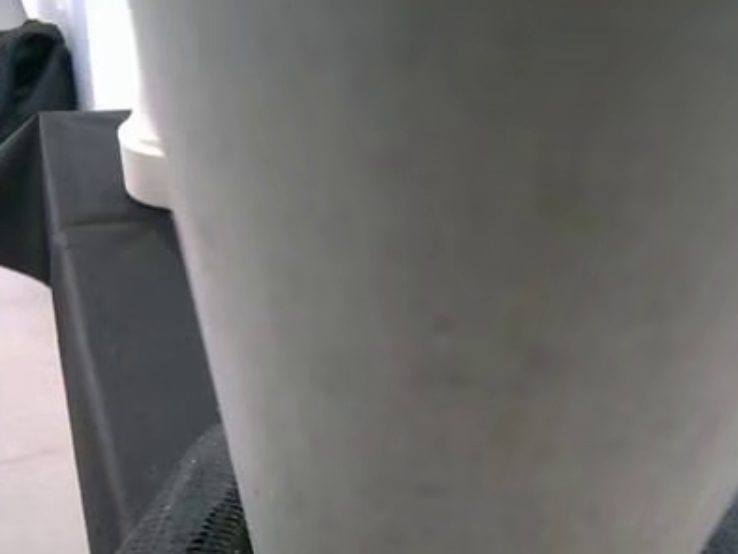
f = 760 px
the surface at (575, 179) z distance from camera: 42 millimeters
the surface at (534, 94) or the surface at (175, 479) in front: The surface at (534, 94)
range to the surface at (588, 273): 45 millimeters
